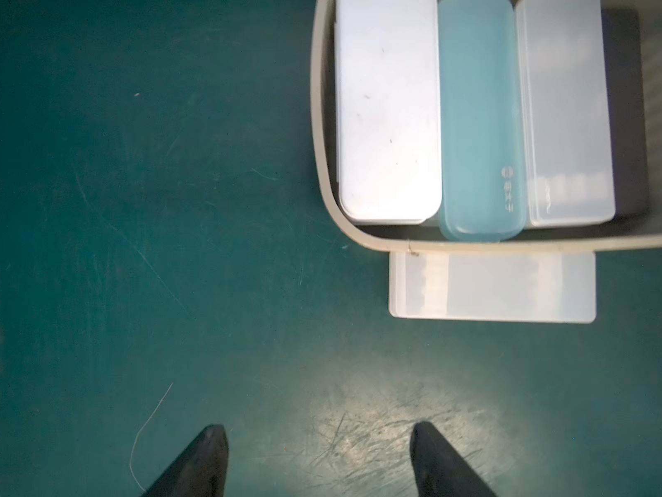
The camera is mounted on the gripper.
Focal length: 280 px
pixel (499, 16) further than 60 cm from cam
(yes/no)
no

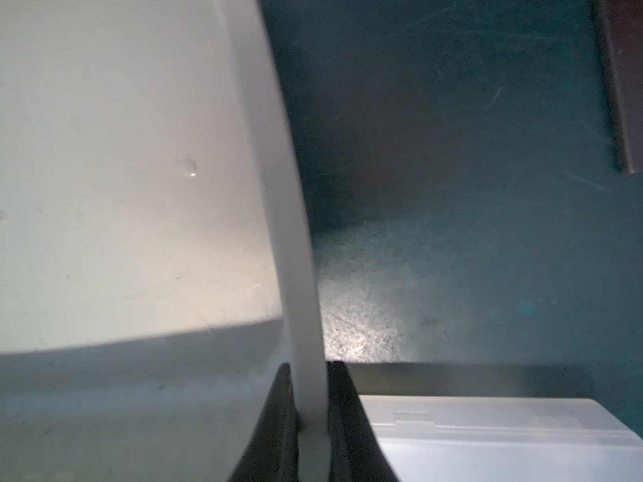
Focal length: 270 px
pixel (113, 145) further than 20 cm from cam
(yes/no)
no

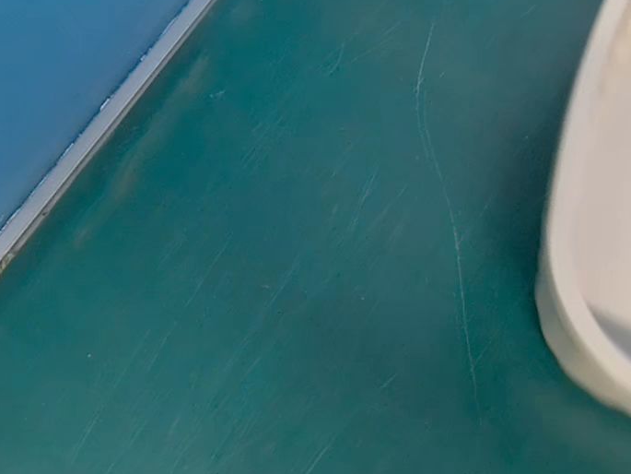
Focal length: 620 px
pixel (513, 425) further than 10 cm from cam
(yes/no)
yes

